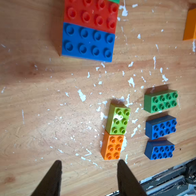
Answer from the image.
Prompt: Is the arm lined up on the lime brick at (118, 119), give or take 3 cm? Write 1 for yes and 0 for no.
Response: 0

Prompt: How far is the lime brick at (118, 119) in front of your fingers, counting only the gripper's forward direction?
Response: Around 10 cm.

